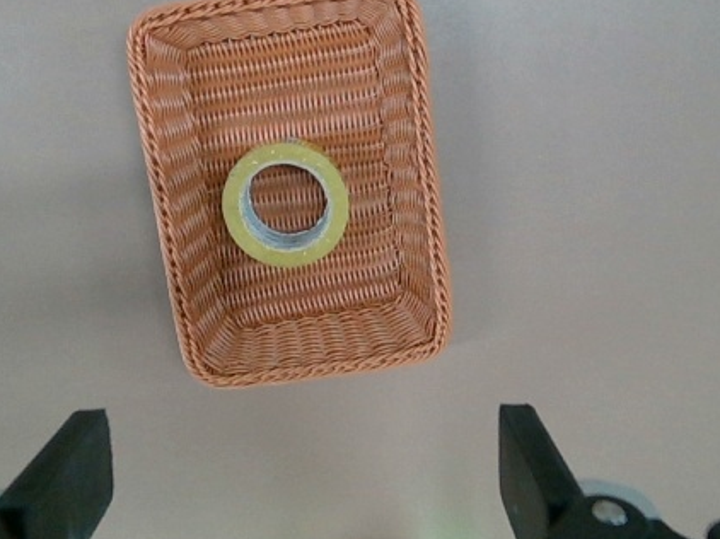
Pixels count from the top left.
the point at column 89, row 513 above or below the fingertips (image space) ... Below.
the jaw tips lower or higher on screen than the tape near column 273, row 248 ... Lower.
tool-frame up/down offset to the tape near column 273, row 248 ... Down: 5.2 cm.
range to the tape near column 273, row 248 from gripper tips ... 43.1 cm.
